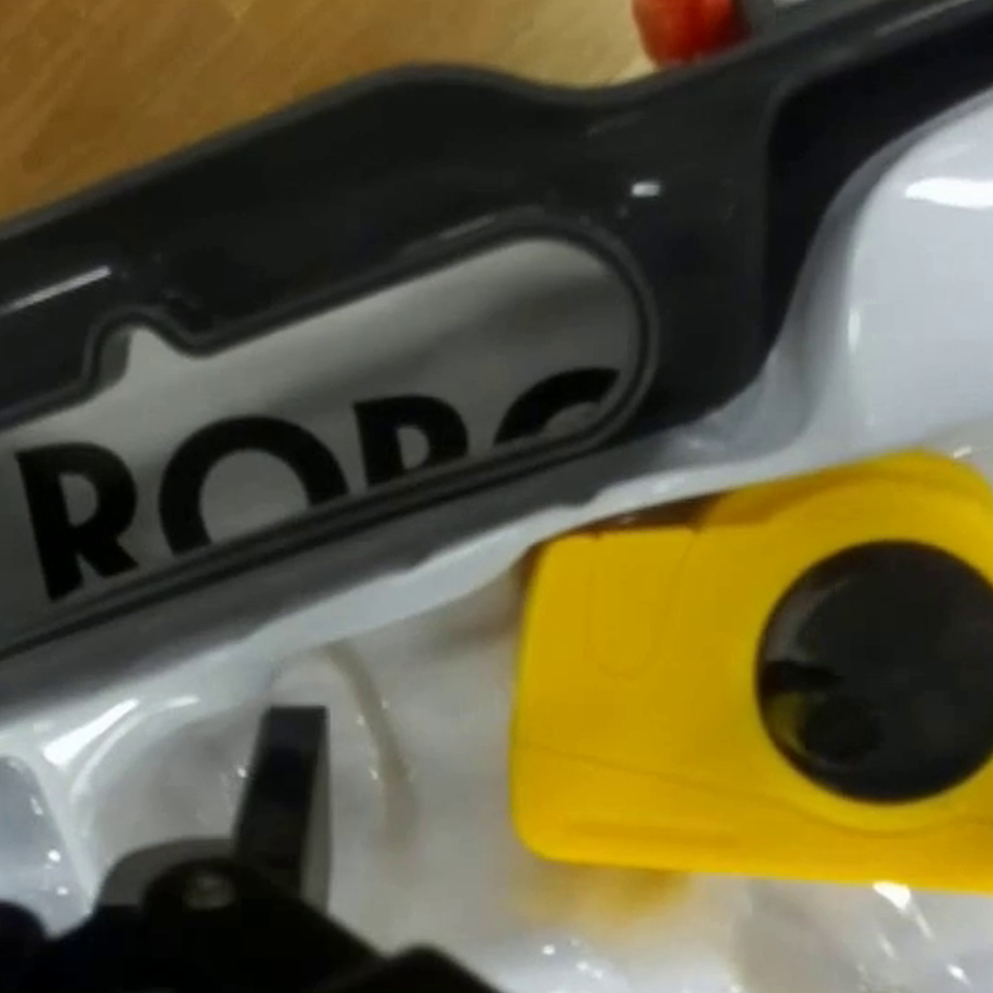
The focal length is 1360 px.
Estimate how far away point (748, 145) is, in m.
0.149
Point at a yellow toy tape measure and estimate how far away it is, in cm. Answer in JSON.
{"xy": [799, 648], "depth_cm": 16.0}
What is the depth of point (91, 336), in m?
0.154
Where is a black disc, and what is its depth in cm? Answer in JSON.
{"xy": [889, 663], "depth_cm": 15.9}
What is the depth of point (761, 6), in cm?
14.8
